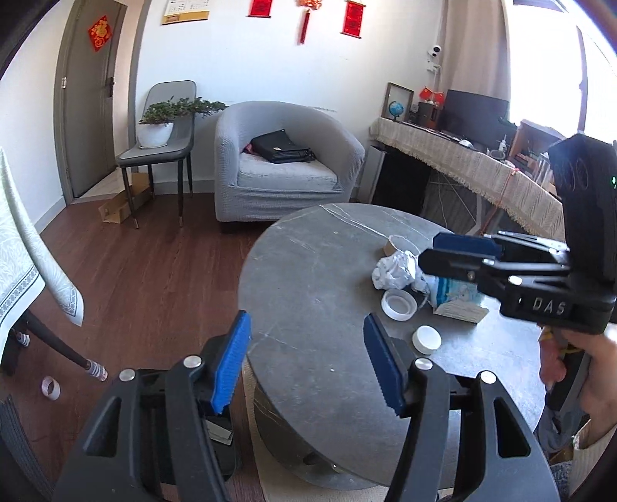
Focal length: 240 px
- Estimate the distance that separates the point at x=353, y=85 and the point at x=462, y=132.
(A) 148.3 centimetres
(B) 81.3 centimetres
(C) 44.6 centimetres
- B
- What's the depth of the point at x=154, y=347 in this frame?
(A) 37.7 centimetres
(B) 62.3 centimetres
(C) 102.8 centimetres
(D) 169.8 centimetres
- B
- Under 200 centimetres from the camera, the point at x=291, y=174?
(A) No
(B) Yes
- B
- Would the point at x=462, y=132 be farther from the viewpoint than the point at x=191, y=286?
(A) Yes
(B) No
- A
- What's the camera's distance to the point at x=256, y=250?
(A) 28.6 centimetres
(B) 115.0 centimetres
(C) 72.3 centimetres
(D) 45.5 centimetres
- A
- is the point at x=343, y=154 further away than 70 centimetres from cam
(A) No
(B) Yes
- B
